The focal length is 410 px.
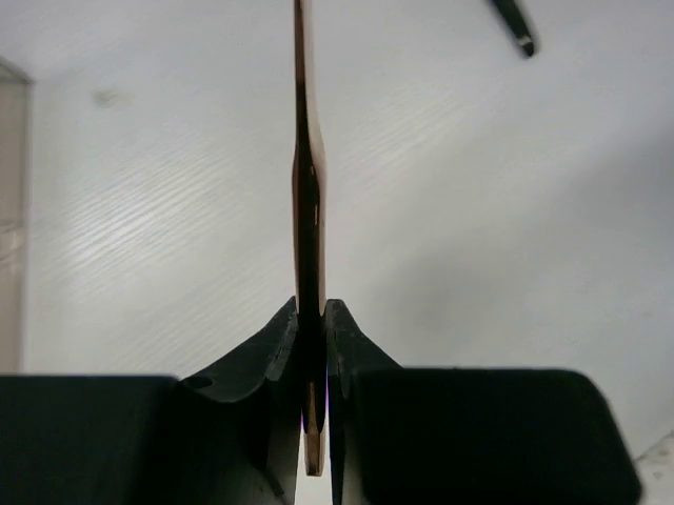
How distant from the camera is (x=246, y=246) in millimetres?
276

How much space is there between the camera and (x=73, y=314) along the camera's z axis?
0.870 feet

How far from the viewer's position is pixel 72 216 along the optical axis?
10.32 inches

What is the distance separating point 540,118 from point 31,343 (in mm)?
382

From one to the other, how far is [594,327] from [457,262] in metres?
0.12

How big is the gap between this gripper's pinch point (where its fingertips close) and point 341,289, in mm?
137

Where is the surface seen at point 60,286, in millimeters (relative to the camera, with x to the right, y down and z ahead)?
(-176, 18, 263)

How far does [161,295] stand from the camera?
0.890 feet

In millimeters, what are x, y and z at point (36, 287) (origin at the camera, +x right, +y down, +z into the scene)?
(-191, 18, 262)

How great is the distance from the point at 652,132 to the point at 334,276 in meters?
0.27

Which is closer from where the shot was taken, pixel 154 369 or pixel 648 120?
pixel 154 369

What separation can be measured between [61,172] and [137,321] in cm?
10.7

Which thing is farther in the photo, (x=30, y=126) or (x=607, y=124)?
(x=607, y=124)

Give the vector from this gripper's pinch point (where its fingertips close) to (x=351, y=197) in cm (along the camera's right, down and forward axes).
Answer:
(1.8, -5.9, 13.4)

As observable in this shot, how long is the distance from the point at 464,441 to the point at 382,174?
0.27m

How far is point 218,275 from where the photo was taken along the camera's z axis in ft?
0.90

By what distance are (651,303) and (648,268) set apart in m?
0.03

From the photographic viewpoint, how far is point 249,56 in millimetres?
271

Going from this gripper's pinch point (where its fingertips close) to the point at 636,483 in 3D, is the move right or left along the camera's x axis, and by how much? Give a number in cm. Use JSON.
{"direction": "right", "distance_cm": 2.7}

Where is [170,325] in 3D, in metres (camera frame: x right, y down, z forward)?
(-0.108, 0.044, 0.273)

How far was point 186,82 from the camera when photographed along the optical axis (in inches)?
10.50

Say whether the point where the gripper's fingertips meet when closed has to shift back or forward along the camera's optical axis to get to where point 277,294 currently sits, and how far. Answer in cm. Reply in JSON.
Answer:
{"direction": "forward", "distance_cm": 13.1}

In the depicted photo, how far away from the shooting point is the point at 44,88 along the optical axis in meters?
0.26

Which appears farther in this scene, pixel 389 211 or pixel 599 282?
pixel 599 282

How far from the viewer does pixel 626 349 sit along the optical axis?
0.32 metres
